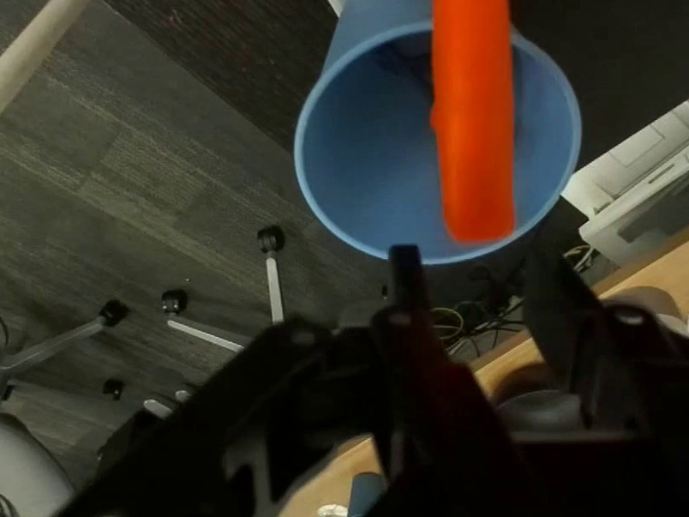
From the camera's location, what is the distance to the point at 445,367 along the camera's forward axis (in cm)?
10.1

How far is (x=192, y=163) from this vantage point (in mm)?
1551

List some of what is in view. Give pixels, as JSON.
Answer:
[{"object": "handle", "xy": [474, 111]}]

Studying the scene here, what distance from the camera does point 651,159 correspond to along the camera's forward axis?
3.858 feet

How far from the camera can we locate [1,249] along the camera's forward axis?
178.0 cm

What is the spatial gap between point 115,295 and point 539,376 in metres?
1.40

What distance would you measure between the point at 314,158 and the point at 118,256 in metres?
1.68

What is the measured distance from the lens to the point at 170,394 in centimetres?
221.6

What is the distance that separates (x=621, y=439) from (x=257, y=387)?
57 millimetres

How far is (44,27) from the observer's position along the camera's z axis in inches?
35.03

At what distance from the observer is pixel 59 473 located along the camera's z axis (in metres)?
1.76

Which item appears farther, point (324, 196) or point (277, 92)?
point (277, 92)

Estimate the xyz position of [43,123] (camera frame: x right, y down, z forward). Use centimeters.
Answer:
(-69.3, -31.2, 149.7)

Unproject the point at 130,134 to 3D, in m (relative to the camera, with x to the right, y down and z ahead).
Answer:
(-0.497, -0.290, 1.502)

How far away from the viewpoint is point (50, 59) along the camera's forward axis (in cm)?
139.2

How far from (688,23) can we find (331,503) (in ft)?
3.65

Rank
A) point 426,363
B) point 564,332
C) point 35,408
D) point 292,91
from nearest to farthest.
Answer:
point 426,363 → point 564,332 → point 292,91 → point 35,408
